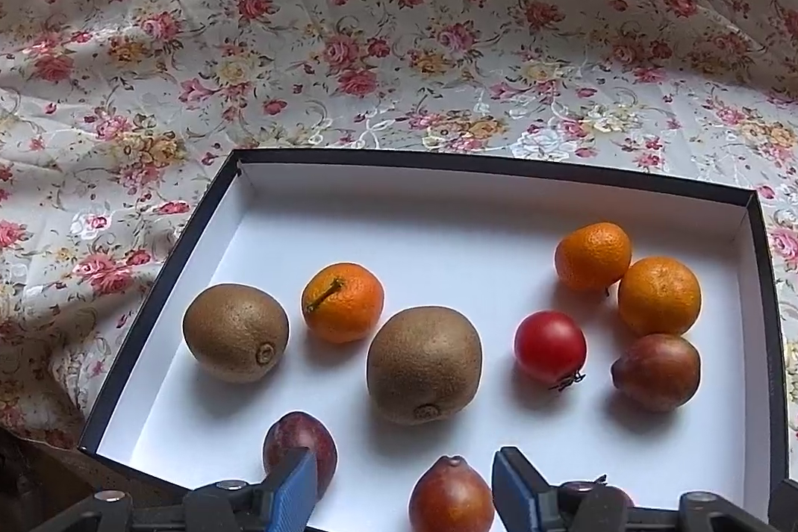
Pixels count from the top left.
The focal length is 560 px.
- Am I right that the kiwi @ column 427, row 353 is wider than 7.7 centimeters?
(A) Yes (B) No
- B
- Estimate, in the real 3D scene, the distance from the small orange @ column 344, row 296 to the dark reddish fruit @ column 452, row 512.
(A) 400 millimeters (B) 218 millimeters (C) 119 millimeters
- C
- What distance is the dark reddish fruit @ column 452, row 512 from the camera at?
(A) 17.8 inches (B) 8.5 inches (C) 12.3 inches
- B
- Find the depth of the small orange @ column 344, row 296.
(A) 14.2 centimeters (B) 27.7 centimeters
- B
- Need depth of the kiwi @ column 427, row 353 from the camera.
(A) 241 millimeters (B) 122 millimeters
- A
